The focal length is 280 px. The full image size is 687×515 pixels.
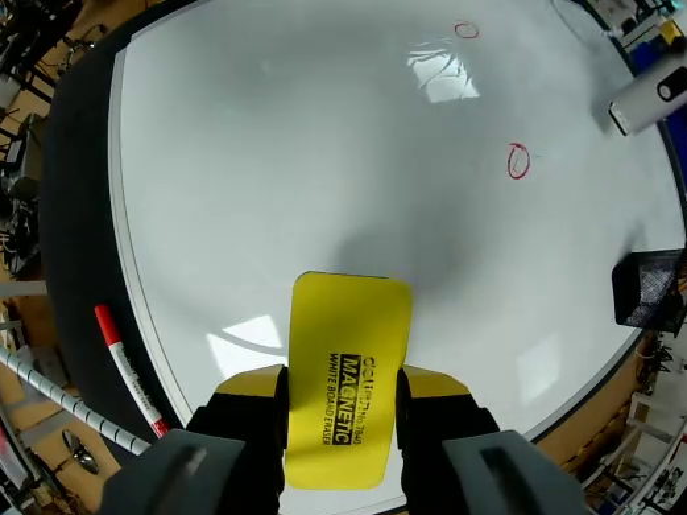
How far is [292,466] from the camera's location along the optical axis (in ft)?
0.30

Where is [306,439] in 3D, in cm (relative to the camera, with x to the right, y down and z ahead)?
(-1.5, 7.3, 9.5)

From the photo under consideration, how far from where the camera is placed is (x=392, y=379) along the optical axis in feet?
0.32

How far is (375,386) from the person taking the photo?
0.10 m

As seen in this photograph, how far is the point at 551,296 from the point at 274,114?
0.28 meters

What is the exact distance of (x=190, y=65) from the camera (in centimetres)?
18.6

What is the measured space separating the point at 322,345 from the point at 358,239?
0.336 feet

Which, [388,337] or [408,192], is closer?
[388,337]

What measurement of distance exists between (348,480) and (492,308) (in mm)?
162

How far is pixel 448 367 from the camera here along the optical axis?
0.19 meters

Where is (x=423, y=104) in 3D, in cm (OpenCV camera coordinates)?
(6.6, -12.3, 19.5)

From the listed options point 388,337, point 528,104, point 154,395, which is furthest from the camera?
point 528,104

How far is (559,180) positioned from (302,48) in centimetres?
26.9

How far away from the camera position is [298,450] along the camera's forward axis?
0.09 meters

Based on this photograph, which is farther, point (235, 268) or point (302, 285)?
point (235, 268)

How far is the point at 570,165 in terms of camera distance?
0.20 metres

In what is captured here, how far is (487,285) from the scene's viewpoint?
19.3cm

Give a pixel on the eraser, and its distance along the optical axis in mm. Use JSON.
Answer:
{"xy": [351, 375], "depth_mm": 98}
